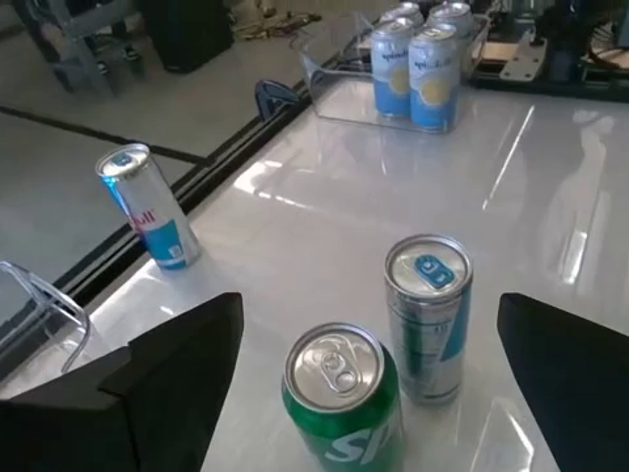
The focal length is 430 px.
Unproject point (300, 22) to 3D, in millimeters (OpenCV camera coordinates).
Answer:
(-118, -1927, 3860)

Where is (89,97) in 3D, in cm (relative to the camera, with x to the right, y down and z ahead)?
(-181.7, -112.1, 354.3)

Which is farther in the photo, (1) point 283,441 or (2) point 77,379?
(1) point 283,441

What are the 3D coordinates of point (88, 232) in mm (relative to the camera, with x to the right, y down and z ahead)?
(-1135, -15, 2198)

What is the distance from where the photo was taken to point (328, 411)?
0.208 meters

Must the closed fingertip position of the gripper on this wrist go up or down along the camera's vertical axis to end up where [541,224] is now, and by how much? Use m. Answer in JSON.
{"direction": "up", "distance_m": 0.032}

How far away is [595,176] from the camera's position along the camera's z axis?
18.33 inches

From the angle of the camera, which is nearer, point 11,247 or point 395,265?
point 395,265

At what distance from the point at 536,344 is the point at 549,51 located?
0.645 metres

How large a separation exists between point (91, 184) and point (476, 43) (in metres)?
2.515

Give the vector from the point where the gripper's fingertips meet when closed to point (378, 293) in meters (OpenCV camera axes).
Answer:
(0.046, 0.035, 0.300)

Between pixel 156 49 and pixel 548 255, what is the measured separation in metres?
3.861

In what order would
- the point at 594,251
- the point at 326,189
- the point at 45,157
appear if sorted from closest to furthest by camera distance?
the point at 594,251 → the point at 326,189 → the point at 45,157

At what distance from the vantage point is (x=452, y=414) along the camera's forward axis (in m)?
0.311

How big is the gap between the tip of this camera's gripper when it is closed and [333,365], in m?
0.127

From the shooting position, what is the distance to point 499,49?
0.720 m

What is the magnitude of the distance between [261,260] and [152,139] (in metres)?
2.603

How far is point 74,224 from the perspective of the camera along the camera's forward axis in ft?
7.507

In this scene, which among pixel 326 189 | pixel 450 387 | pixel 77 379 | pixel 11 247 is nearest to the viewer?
pixel 77 379

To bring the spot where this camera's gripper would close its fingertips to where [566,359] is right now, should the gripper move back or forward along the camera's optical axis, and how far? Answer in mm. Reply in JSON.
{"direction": "back", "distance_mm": 31}

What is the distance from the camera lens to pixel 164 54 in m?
3.547

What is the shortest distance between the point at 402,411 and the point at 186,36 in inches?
145.35

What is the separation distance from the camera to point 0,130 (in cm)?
339.3

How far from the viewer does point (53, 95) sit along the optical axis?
12.263 ft

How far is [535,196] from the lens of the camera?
462 mm

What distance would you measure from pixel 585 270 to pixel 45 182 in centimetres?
299.7
